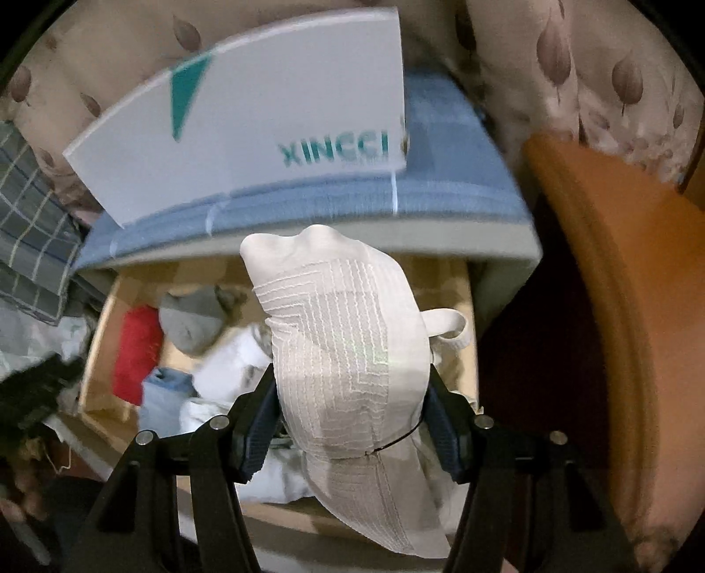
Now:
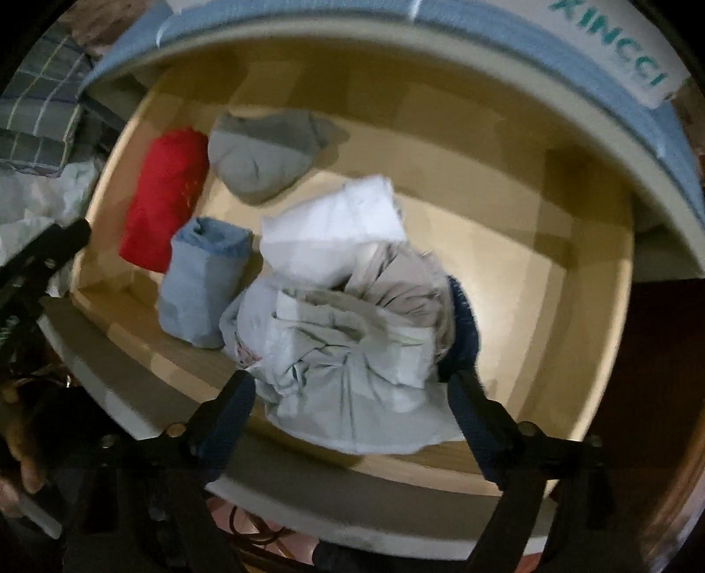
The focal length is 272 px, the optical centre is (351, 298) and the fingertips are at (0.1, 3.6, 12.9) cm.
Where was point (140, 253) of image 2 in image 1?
[125, 392]
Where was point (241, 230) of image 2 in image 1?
[184, 374]
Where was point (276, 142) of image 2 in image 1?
[197, 313]
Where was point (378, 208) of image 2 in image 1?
[249, 347]
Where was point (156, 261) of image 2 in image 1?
[136, 396]
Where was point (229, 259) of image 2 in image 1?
[178, 392]
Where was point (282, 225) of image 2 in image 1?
[204, 367]
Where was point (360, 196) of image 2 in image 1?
[239, 343]
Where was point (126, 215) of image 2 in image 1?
[114, 367]
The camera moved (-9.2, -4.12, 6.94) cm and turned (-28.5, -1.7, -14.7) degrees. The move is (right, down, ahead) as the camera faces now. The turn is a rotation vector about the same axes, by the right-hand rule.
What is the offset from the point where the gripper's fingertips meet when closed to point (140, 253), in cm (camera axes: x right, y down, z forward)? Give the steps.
Same point in image 1: (125, 392)
Lens distortion: too large to triangulate
Depth ≈ 17.6 cm
Right of the camera ≈ -17.9 cm
Down from the camera ≈ -3.8 cm
From the fingertips = (right, down, depth) − fingertips = (-17.9, -3.8, 17.6) − (0.1, 3.6, 12.9) = (-18.0, -7.4, 4.7) cm
Would the fingertips close on that exact spot? no
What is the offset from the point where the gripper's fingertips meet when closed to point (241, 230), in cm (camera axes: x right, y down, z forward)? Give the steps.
Same point in image 1: (184, 374)
Lens distortion: too large to triangulate
Depth ≈ 17.4 cm
Right of the camera ≈ -7.7 cm
Down from the camera ≈ -4.7 cm
From the fingertips = (right, down, depth) − fingertips = (-7.7, -4.7, 17.4) − (0.1, 3.6, 12.9) = (-7.8, -8.3, 4.5) cm
Would the fingertips close on that exact spot? no
